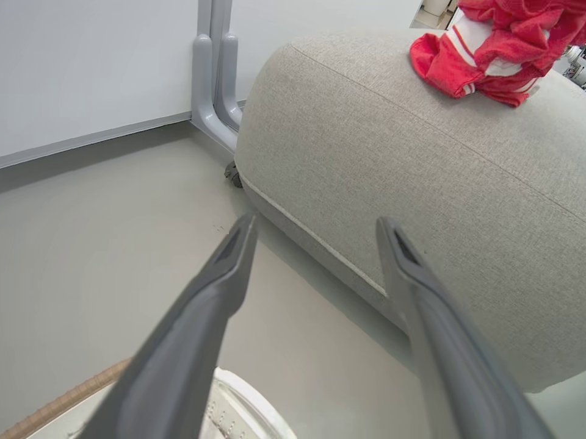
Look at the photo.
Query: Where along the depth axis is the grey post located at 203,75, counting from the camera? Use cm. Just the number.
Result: 60
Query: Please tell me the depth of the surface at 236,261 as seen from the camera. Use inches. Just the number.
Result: 3
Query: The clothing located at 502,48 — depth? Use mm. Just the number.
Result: 272
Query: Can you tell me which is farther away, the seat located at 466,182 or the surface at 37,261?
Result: surface at 37,261
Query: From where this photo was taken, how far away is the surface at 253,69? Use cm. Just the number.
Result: 72
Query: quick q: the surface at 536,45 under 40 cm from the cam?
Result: yes
